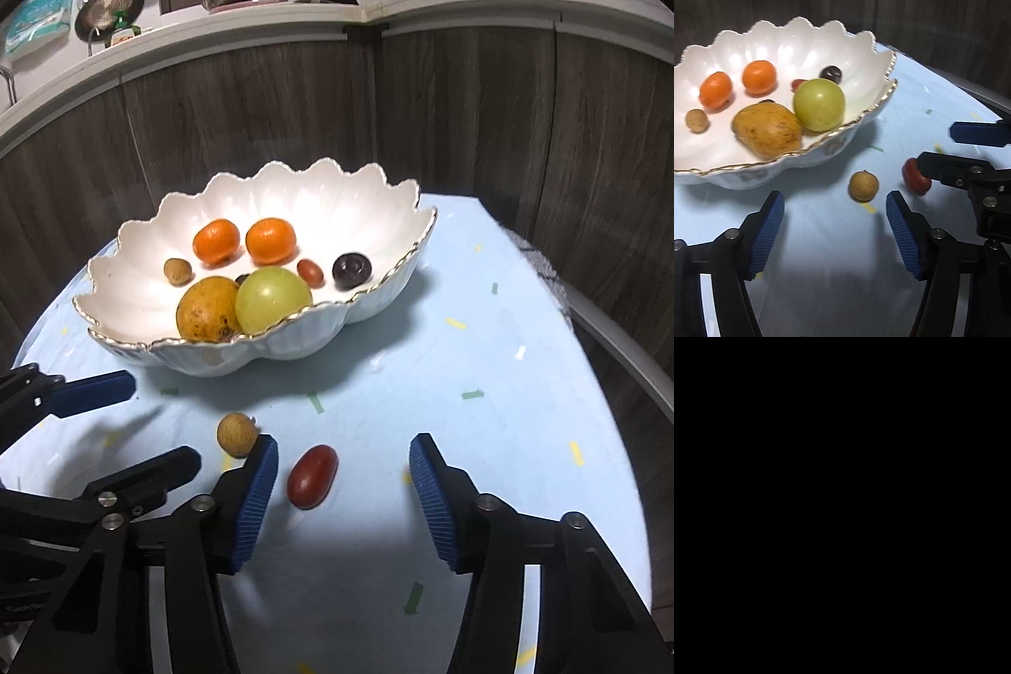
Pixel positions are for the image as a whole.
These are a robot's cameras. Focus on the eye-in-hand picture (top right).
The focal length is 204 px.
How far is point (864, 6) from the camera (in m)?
0.38
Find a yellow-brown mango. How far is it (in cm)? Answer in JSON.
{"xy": [768, 128], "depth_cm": 14.7}
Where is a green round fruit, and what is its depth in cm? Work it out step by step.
Pixel: (819, 103)
Endpoints: (819, 78), (819, 131)
Apparent size = 131 - 78 = 53 px
True size ≈ 4.7 cm
Depth = focal length · true size / apparent size = 204 · 4.7 / 53 = 18.1 cm
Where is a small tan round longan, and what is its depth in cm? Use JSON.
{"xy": [696, 120], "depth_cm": 17.8}
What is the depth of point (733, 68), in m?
0.26
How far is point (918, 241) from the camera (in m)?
0.07
